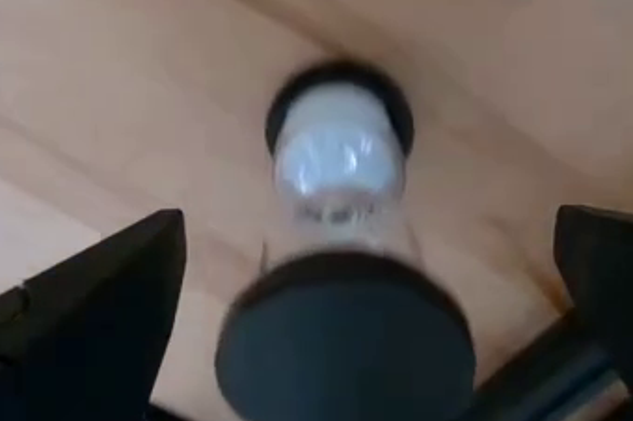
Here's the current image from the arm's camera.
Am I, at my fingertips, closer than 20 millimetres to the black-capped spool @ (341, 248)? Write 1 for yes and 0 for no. 1
